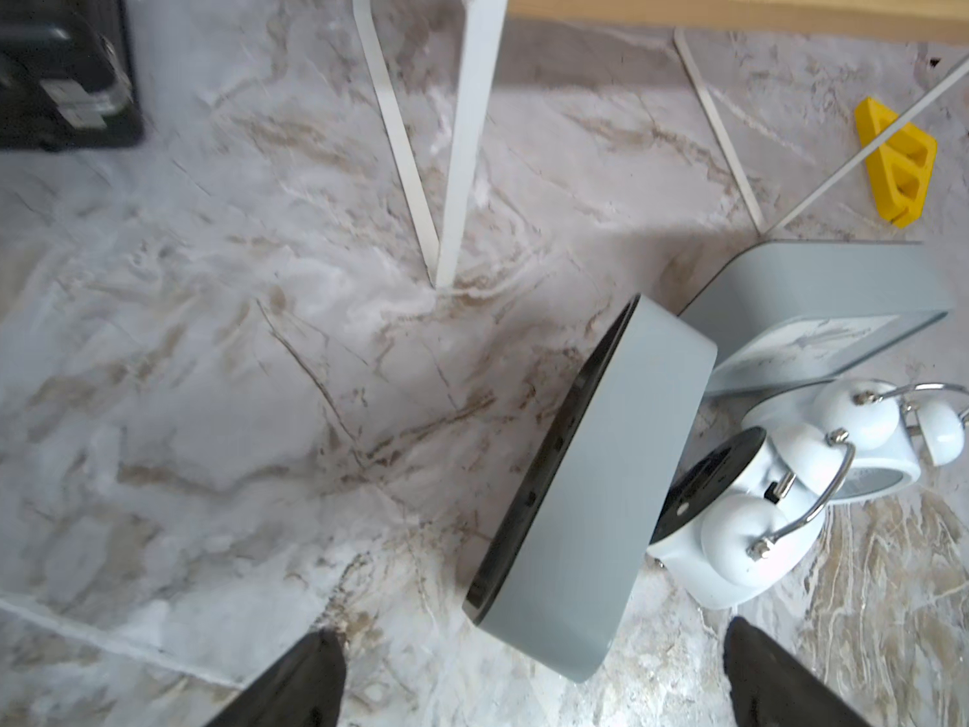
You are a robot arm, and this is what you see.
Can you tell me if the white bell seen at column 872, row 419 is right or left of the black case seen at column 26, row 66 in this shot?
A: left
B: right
B
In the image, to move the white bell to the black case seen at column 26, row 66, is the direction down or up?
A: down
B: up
B
